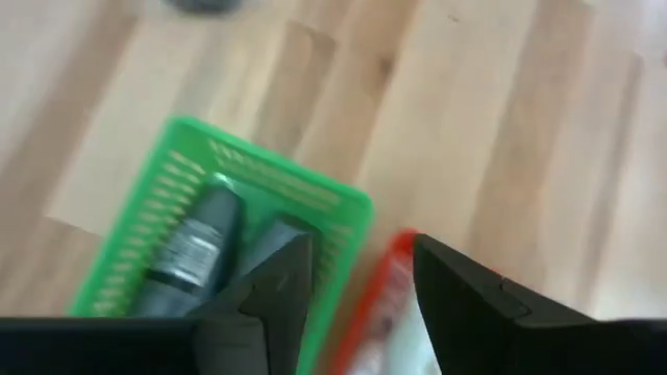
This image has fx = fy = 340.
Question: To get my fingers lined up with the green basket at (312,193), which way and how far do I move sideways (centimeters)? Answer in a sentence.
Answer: Seen from the wrist camera, the green basket at (312,193) is offset from the fingertips by 2.4 cm to the left.

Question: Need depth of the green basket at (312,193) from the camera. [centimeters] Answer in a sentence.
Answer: In camera coordinates, the green basket at (312,193) has a depth of 19.2 cm.

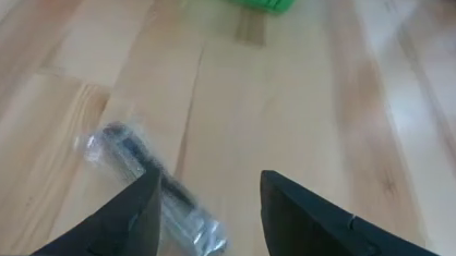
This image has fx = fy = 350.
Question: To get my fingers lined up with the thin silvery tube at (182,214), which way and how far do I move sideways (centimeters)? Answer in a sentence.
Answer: Seen from the wrist camera, the thin silvery tube at (182,214) is offset from the fingertips by 1.1 cm to the left.

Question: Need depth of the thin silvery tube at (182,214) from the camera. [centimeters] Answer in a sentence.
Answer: In camera coordinates, the thin silvery tube at (182,214) has a depth of 15.8 cm.

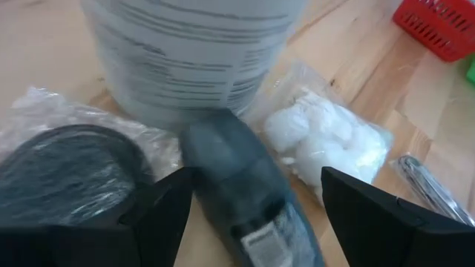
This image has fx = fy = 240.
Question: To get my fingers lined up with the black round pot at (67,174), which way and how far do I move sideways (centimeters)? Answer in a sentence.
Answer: Seen from the wrist camera, the black round pot at (67,174) is offset from the fingertips by 9.4 cm to the left.

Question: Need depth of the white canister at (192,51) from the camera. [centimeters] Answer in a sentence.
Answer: In camera coordinates, the white canister at (192,51) has a depth of 9.1 cm.

